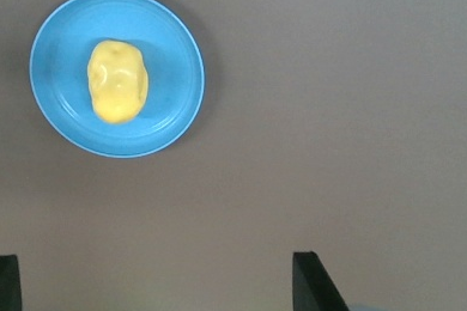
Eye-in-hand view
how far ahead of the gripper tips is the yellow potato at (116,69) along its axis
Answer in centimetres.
33.3 cm

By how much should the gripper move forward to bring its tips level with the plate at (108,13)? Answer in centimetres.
36.5 cm

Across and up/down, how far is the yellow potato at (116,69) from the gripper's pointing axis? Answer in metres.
left 0.060 m, up 0.046 m

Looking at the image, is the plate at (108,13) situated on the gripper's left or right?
left

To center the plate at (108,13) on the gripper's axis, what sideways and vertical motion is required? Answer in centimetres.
left 7.3 cm, up 10.6 cm

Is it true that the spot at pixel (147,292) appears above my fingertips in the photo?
no

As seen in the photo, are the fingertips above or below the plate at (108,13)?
below

